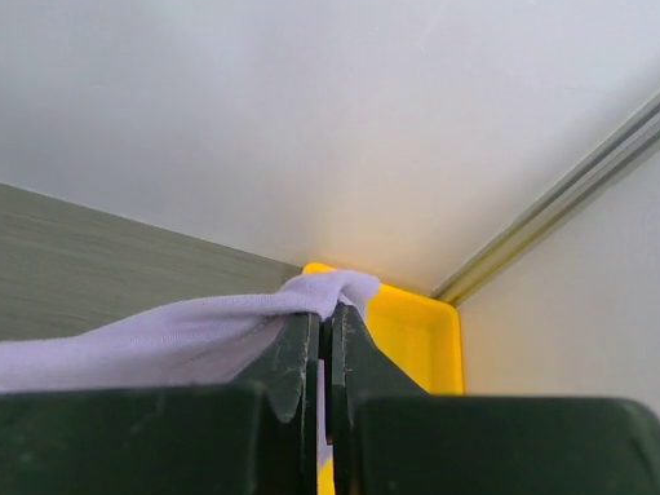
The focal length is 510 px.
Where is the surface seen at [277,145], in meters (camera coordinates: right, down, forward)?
(-0.060, -0.116, 0.576)

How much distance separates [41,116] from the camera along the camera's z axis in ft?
1.860

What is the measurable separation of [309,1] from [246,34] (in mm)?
68

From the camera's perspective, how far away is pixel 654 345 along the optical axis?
442mm

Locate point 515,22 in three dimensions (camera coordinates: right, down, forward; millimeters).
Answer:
(163, -197, 439)

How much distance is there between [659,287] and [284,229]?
445 millimetres

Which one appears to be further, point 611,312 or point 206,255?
point 206,255

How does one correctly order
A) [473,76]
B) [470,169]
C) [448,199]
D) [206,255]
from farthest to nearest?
[206,255] → [448,199] → [470,169] → [473,76]

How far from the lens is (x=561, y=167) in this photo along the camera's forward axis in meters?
0.568

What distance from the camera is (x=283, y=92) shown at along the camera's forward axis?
1.695ft

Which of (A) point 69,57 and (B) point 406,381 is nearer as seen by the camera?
(B) point 406,381

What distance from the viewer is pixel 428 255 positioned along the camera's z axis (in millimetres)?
725

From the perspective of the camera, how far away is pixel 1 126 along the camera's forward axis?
58.2 cm

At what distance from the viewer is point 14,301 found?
0.590 meters

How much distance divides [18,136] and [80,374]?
1.808ft

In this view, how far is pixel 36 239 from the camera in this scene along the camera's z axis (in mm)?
640

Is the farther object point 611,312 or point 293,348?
point 611,312

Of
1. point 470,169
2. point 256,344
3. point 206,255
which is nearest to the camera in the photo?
point 256,344

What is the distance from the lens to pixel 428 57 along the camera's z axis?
47.3cm

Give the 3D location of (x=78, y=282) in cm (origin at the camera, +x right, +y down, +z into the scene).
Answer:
(-31.3, 4.3, 63.1)

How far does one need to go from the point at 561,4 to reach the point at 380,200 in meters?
0.293

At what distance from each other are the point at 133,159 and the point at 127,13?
19.2 centimetres
